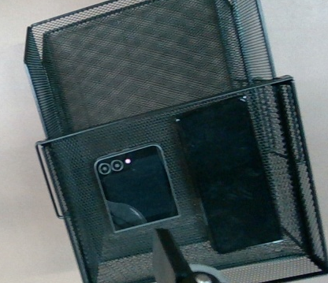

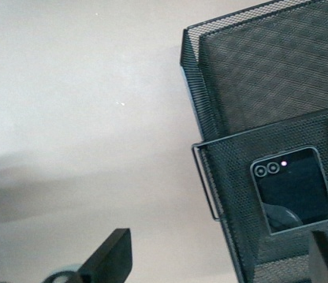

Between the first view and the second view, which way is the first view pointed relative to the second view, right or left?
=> Right
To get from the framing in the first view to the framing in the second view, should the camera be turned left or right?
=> Left
